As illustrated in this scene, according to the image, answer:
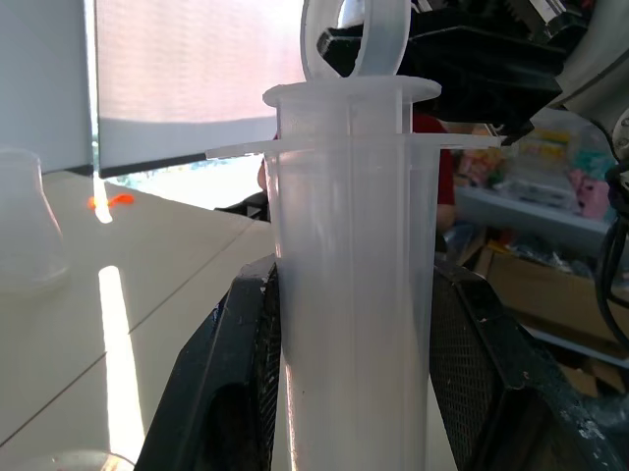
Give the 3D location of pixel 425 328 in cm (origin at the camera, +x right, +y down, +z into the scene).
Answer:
(2.5, 2.0, 8.8)

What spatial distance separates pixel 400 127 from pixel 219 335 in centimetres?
5.1

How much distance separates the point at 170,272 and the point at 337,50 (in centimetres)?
43.9

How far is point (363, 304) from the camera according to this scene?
3.20 inches

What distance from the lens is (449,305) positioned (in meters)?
0.077

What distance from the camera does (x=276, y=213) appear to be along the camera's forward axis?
86 millimetres

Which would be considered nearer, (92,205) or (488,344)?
(488,344)

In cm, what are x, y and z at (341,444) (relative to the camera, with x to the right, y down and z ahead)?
(0.6, 4.9, 9.1)

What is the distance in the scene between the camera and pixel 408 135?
0.246ft

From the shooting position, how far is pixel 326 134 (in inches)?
2.96

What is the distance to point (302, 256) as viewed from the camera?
0.273ft

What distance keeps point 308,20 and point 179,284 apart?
16.39 inches

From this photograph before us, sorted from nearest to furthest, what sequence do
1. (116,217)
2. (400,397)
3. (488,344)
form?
(488,344) < (400,397) < (116,217)

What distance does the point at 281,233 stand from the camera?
86 millimetres

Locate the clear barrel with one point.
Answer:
(354, 295)

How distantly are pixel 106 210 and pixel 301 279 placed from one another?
2.041ft

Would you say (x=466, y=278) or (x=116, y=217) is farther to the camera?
(x=116, y=217)

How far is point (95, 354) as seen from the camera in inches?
13.18
